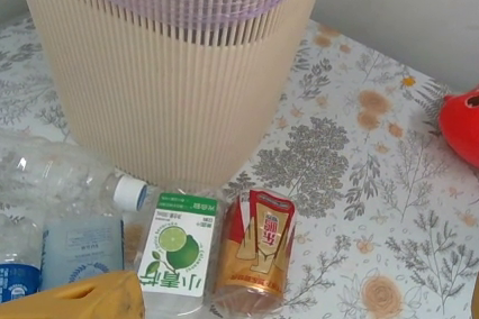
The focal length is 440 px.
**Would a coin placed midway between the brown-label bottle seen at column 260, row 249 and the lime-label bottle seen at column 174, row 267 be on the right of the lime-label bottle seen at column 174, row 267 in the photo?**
Yes

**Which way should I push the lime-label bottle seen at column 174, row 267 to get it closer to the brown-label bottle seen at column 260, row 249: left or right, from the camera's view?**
Right

